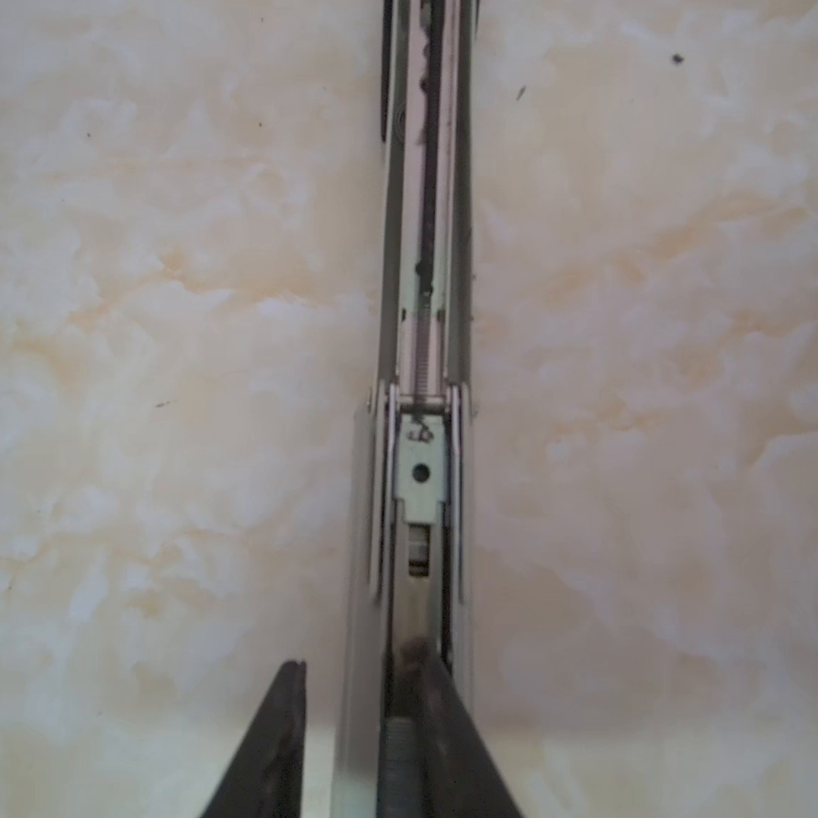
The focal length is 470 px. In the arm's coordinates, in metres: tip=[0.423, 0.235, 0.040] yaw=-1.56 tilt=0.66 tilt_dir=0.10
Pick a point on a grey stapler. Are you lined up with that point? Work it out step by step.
Grey stapler: pixel (420, 471)
Spot straight below the gripper: (359, 647)
Gap right in the image ≈ 0.014 m
Gap up in the image ≈ 0.041 m
Image right, in the arm's axes = (cos(yaw), sin(yaw)) = (cos(-1.56), sin(-1.56)) = (0.011, -1.000)
Image up, in the arm's axes = (-sin(yaw), cos(yaw)) = (1.000, 0.011)
Move = gap right × image right + gap up × image up = 0.014 × (0.011, -1.000) + 0.041 × (1.000, 0.011) = (0.041, -0.014) m
Goal = tip + move = (0.423, 0.235) + (0.041, -0.014) = (0.464, 0.221) m
Length of the move = √(0.041² + (-0.014)²) = 0.043 m
Lined up (within 0.02 m)? 0.043 ≥ 0.02, so no
